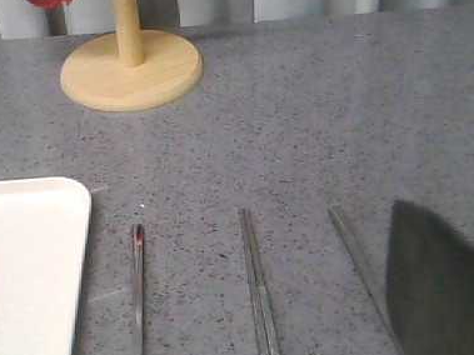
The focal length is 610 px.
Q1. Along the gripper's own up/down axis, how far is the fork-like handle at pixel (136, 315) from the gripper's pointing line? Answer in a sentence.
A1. That's 7.8 inches down, gripper frame.

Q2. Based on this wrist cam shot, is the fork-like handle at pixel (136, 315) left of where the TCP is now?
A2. Yep.

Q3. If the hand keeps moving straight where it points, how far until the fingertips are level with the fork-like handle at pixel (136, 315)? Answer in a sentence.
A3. It's 8.9 inches.

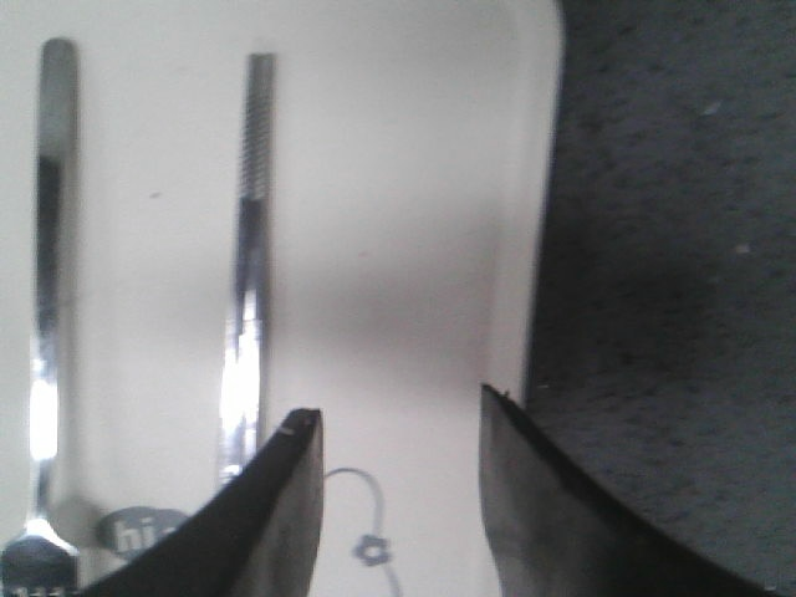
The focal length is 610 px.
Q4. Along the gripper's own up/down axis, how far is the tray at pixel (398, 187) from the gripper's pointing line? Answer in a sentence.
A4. That's 1.3 inches up, gripper frame.

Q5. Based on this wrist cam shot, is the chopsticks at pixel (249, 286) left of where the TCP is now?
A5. Yep.

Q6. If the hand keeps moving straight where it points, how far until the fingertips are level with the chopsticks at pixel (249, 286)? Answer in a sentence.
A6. It's 2.9 inches.

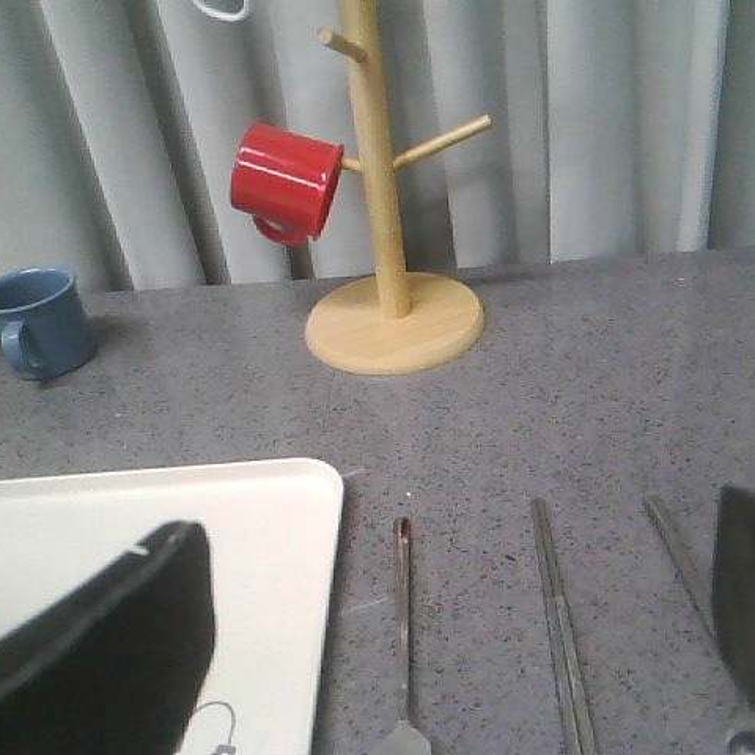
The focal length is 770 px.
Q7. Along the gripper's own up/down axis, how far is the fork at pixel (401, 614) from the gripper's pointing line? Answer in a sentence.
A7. That's 7.7 inches down, gripper frame.

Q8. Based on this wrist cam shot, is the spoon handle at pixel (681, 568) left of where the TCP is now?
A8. Nope.

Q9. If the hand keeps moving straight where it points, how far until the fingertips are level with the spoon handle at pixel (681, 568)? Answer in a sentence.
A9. It's 9.9 inches.

